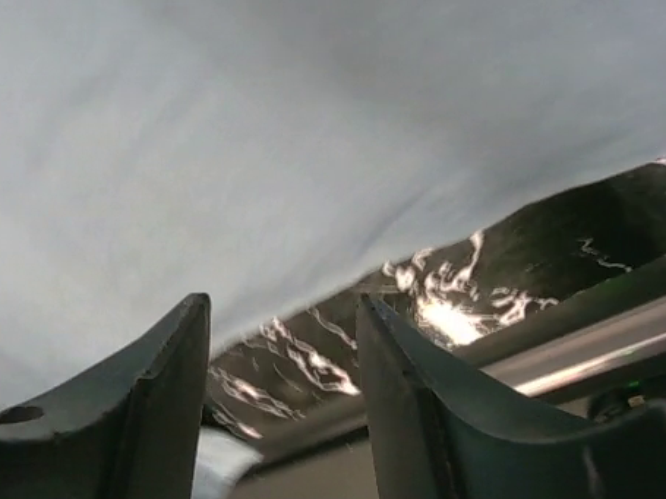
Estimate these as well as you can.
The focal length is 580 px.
distance camera to the point at <665, 84>: 7in
camera range to the point at <373, 246>: 10in
nearer to lens (the point at <46, 349> / the point at <529, 419>): the point at <529, 419>
the point at <423, 132> z-depth: 9in
viewer distance to the point at <24, 188>: 11in
camera range to the point at <242, 406>: 15in
